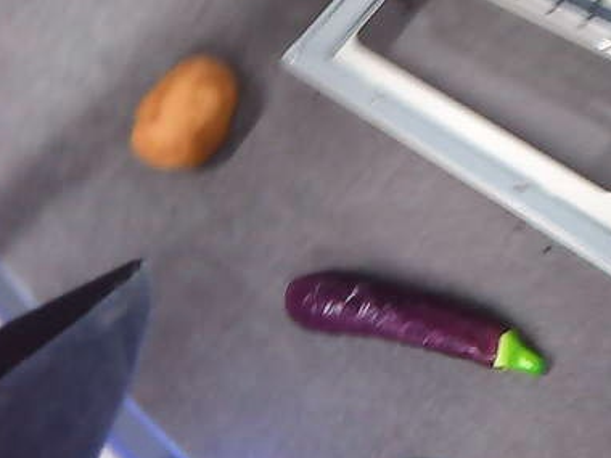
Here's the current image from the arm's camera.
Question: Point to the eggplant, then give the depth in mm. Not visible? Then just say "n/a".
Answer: [405, 318], 447 millimetres

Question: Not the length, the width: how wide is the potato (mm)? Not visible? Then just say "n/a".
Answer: 68 millimetres

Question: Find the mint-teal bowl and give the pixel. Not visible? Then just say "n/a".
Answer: n/a

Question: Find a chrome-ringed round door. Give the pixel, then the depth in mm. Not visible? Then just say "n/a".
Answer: n/a

